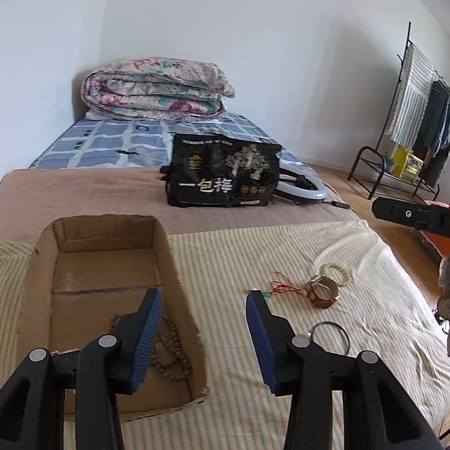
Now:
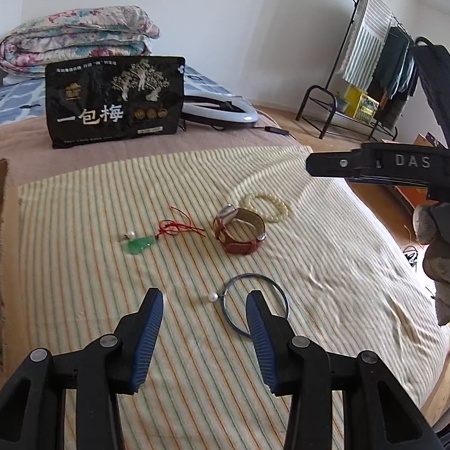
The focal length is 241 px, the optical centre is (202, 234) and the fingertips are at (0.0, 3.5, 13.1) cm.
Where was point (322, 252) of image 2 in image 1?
[372, 309]
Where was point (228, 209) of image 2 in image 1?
[316, 277]
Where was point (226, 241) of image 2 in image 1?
[315, 299]
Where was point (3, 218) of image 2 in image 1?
[175, 269]
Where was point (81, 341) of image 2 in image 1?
[227, 360]
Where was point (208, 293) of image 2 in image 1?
[304, 332]
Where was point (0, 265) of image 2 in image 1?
[191, 307]
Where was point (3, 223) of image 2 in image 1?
[177, 274]
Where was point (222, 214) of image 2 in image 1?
[312, 280]
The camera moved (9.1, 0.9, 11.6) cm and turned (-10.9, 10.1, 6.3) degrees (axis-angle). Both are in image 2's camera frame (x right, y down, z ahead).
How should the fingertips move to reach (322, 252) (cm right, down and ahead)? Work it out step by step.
Match in image 1: (372, 309)
Lens distortion: too large to triangulate
Estimated depth ≈ 28.5 cm
Right of the camera ≈ 15.5 cm
Down from the camera ≈ 2.4 cm
Offset = (right, down, depth) - fingertips = (15.5, 2.4, 28.5) - (0.0, 3.5, 13.1) = (15.5, -1.1, 15.4) cm
Between the fingers? no
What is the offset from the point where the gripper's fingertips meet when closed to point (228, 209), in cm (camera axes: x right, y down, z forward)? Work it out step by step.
Match in image 1: (316, 277)
Lens distortion: too large to triangulate
Estimated depth ≈ 26.6 cm
Right of the camera = (x - centre x) × depth / focal length = (228 - 202) × 26.6 / 241 = 2.9 cm
Down from the camera = (y - centre y) × depth / focal length = (209 - 234) × 26.6 / 241 = -2.8 cm
Offset = (right, down, depth) - fingertips = (2.9, -2.8, 26.6) - (0.0, 3.5, 13.1) = (2.9, -6.3, 13.5) cm
Between the fingers? no
